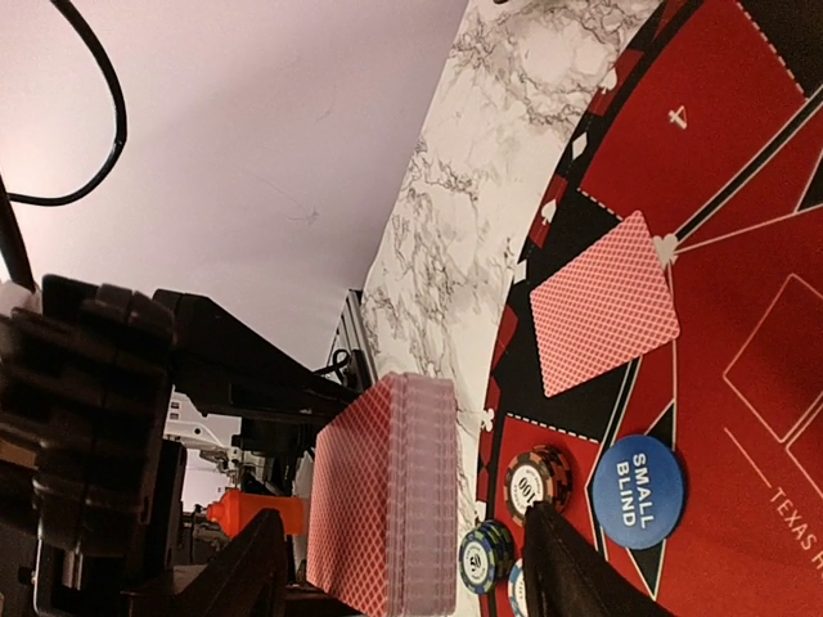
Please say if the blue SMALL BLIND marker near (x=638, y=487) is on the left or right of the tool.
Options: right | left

right

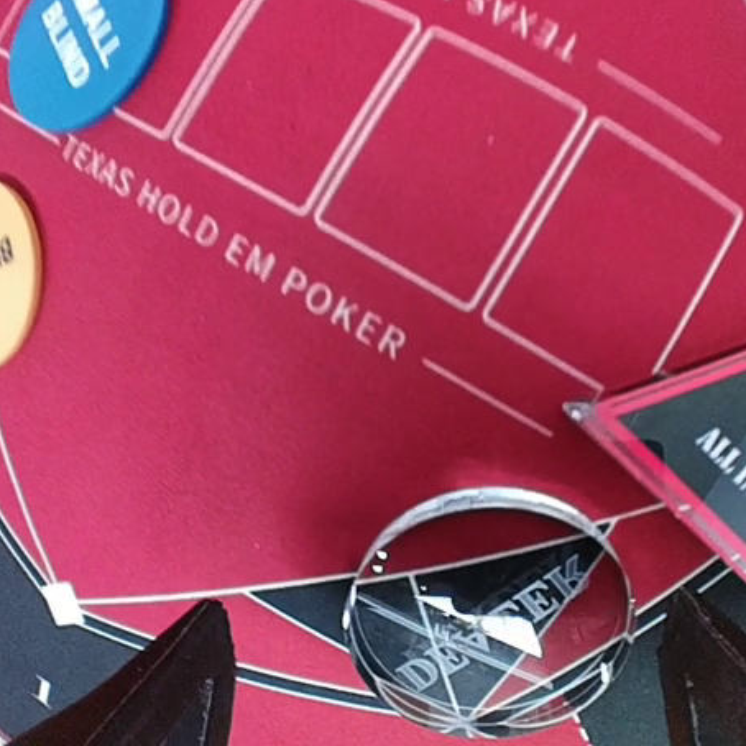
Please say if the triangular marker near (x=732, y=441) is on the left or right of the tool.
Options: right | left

right

